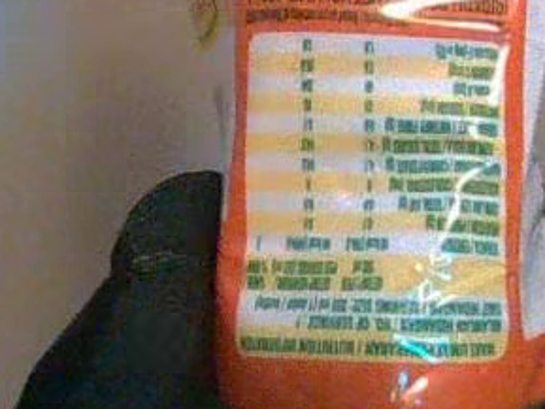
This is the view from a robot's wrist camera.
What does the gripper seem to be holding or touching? A shiny orange packet
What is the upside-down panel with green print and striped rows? It is a nutrition information panel.
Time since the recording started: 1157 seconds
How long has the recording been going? The recording has been going for 1157 seconds.
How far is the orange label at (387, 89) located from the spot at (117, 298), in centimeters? about 3.1 cm
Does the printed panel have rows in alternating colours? Yes, its rows alternate between white and yellow.
